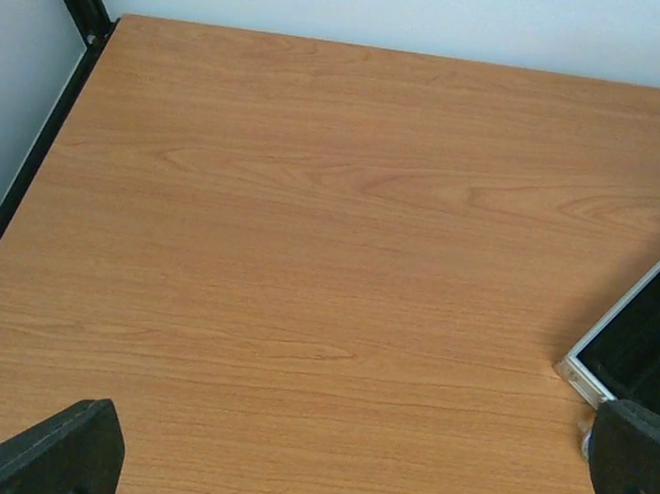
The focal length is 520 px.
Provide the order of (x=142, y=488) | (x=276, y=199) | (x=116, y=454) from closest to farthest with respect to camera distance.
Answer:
(x=116, y=454), (x=142, y=488), (x=276, y=199)

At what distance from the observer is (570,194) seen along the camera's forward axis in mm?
506

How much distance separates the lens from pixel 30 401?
0.394 meters

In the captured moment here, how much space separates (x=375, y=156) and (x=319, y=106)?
0.088 m

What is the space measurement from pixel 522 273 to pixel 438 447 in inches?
6.93

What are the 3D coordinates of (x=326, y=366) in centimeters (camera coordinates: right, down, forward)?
(-0.3, 9.6, 41.3)

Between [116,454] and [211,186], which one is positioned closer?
[116,454]

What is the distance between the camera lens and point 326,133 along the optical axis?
53.4cm

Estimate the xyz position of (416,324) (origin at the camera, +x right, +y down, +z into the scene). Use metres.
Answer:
(0.074, 0.066, 0.434)

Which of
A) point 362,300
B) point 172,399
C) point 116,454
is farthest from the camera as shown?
point 362,300

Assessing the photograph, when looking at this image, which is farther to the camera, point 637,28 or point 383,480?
point 637,28

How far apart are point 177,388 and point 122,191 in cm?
20.0

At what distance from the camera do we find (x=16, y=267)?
448mm

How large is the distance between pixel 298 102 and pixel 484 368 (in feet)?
1.090

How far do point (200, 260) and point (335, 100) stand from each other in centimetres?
23.3

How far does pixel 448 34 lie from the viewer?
0.584 meters

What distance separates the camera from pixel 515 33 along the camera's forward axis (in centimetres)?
56.9

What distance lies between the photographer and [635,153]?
1.758ft

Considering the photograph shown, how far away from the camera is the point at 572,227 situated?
48.7 centimetres

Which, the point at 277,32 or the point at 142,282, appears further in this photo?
the point at 277,32

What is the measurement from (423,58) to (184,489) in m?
0.504

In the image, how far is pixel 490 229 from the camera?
1.583 ft

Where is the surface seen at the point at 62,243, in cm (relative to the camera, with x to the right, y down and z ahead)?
(-23.7, -0.4, 46.2)
